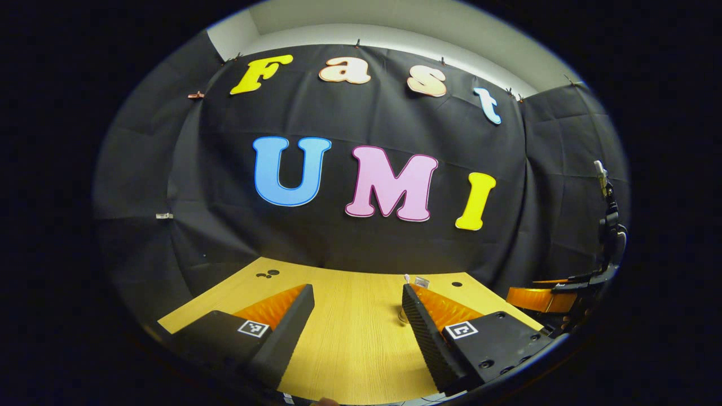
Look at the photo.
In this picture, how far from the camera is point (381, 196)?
Somewhere near 70.0 cm.
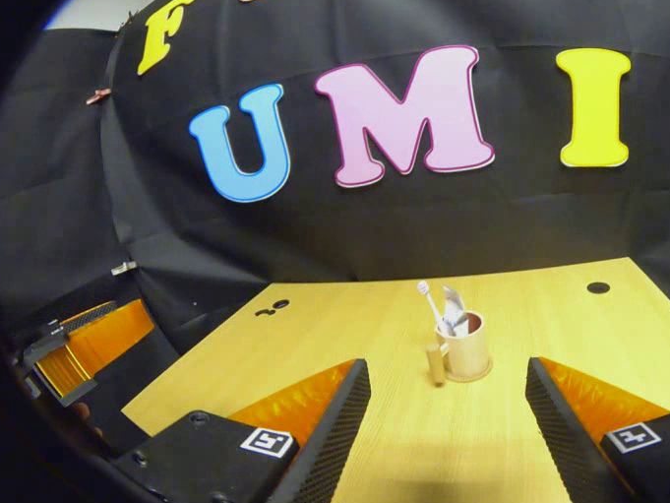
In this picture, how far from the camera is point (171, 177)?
Somewhere near 85.0 cm.
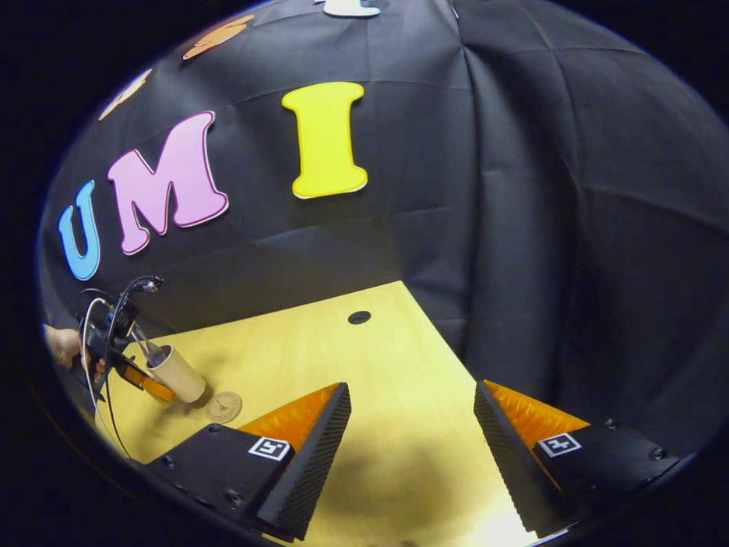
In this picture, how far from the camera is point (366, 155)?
Somewhere near 48.5 cm.
